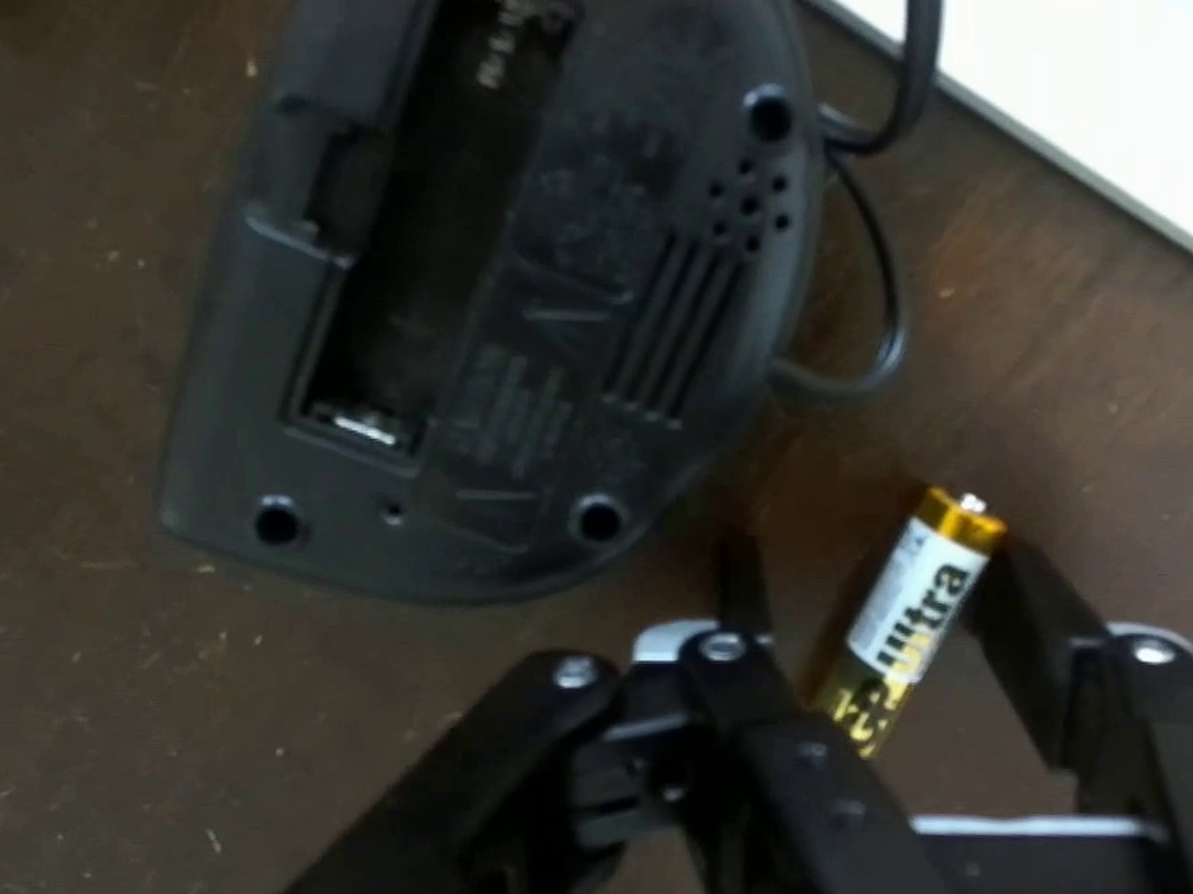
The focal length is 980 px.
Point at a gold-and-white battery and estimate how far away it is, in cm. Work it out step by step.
Location: (907, 601)
Edge pixels: (868, 597), (942, 639)
Span in the image = sqrt((942 - 868)**2 + (639 - 597)**2) = 85 px
Physical span ~ 1.4 cm
Depth = focal length * physical span / span in the image = 980 * 1.4 / 85 = 16.1 cm
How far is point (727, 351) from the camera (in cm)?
12.3
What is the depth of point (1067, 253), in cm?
15.8
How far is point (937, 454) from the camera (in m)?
0.17
